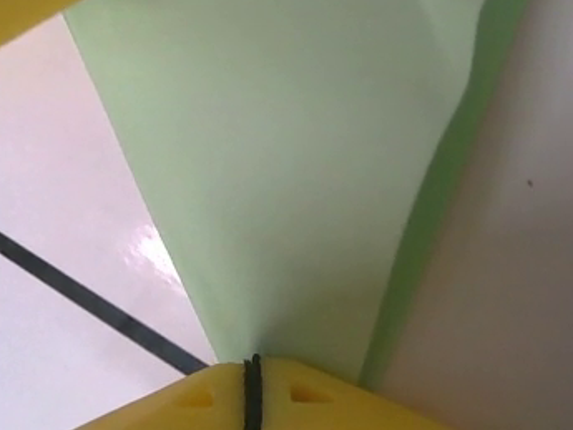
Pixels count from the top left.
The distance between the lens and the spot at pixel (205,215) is 0.096 m.
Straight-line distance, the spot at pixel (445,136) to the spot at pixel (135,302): 0.055 m.
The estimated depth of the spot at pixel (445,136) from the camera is 0.079 m.
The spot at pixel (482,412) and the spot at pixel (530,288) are 0.018 m apart.
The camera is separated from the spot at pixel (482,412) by 0.085 m.
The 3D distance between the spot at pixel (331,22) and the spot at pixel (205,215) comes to 0.033 m.
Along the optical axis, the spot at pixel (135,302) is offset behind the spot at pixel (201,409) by 0.027 m.
